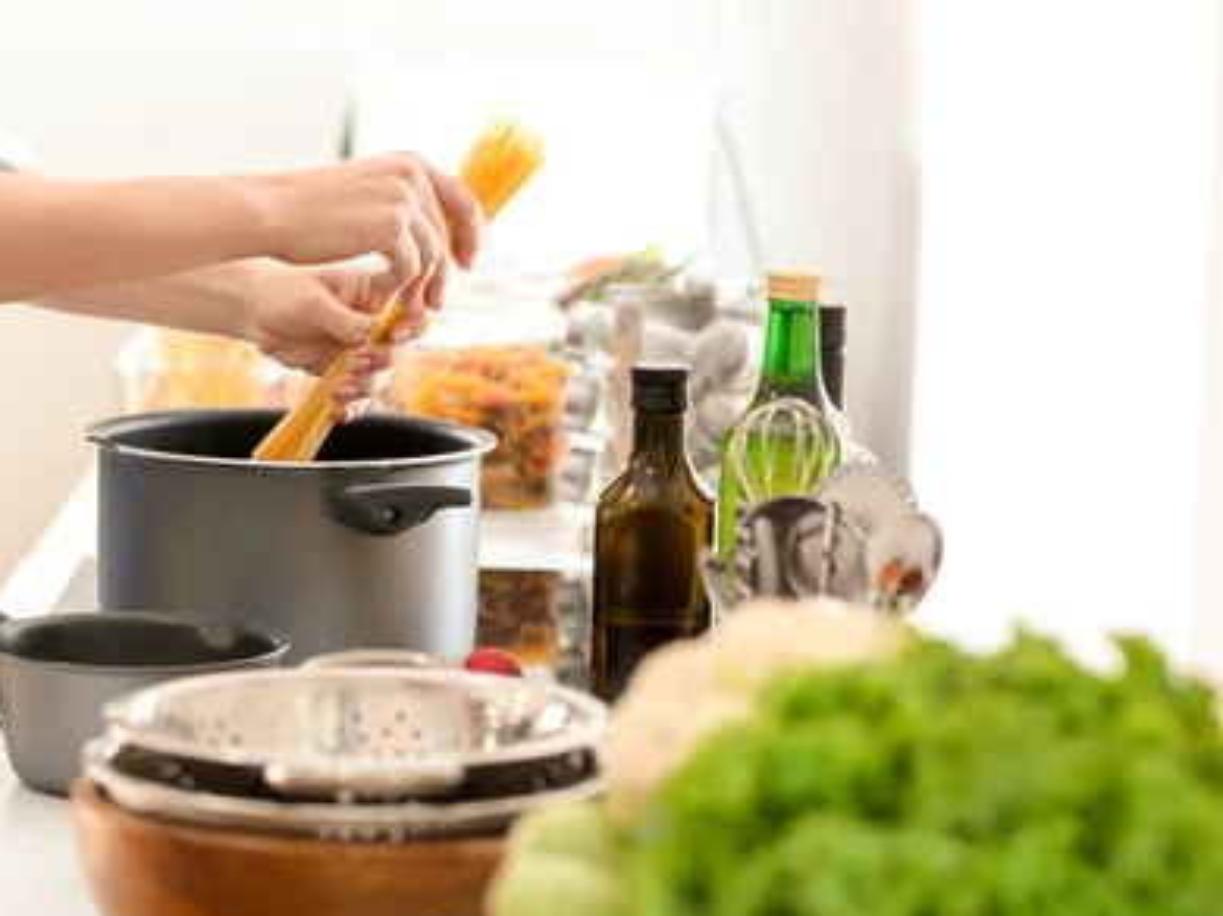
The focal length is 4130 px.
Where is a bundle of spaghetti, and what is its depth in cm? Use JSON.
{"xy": [493, 192], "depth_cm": 254.7}
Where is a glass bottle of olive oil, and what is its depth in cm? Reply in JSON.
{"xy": [650, 537], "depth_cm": 236.5}
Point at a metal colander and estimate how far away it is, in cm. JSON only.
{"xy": [312, 810], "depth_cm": 180.4}
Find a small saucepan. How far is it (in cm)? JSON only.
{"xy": [67, 663], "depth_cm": 222.2}
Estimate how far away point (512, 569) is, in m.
2.819
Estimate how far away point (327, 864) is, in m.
1.792
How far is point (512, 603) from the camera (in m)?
2.797
